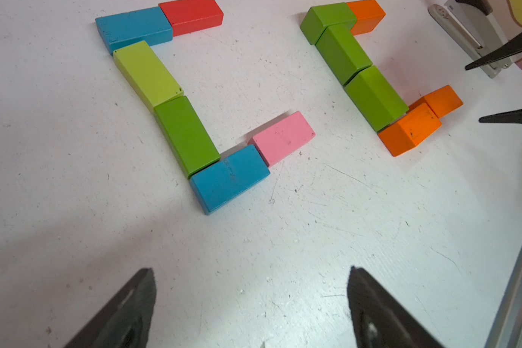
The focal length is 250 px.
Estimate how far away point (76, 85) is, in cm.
20.9
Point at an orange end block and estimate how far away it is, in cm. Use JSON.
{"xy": [443, 101], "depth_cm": 30.2}
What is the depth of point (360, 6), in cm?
33.3
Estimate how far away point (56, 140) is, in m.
0.187
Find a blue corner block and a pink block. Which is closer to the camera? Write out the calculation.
Blue corner block: pixel (226, 178), depth ≈ 19.8 cm
Pink block: pixel (284, 137), depth ≈ 22.9 cm
Depths: 19.8 < 22.9
Closer: blue corner block
